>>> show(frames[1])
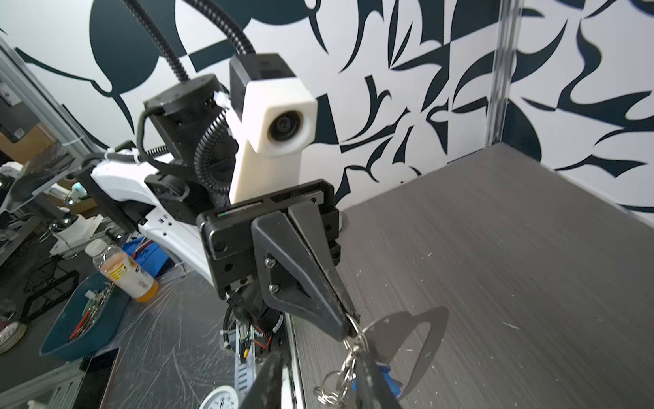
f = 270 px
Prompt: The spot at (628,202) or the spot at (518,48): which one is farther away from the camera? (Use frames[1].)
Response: The spot at (518,48)

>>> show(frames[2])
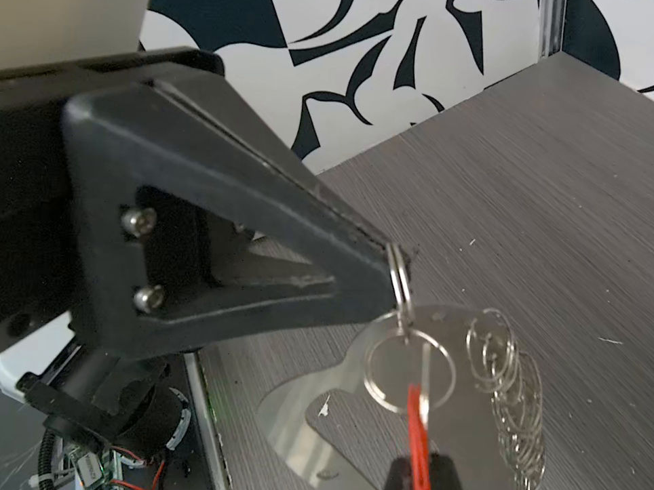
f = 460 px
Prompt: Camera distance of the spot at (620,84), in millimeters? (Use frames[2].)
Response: About 647 mm

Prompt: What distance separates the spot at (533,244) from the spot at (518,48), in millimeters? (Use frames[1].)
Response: About 467 mm

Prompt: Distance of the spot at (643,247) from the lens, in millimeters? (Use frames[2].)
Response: About 461 mm

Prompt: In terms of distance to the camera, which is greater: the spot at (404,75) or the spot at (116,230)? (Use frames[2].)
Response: The spot at (404,75)

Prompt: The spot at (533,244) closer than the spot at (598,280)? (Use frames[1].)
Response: No

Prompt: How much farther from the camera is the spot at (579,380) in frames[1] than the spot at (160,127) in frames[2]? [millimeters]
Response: 266 mm

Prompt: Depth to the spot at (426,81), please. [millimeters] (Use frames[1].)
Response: About 719 mm

